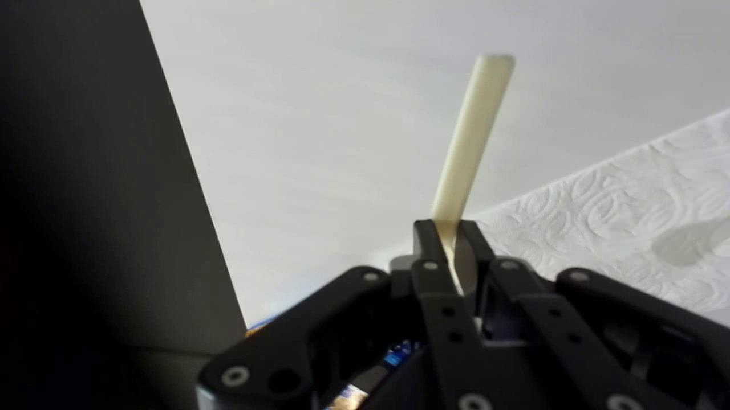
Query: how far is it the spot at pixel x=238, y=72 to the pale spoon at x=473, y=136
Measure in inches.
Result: 5.2in
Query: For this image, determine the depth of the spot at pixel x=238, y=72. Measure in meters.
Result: 0.211m
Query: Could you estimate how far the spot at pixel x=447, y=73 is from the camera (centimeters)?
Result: 19.9cm
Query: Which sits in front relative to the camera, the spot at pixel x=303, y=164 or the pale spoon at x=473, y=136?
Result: the pale spoon at x=473, y=136
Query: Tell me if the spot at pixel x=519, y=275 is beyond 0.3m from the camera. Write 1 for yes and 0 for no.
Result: 0
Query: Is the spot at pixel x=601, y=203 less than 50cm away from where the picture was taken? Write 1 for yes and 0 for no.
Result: 1
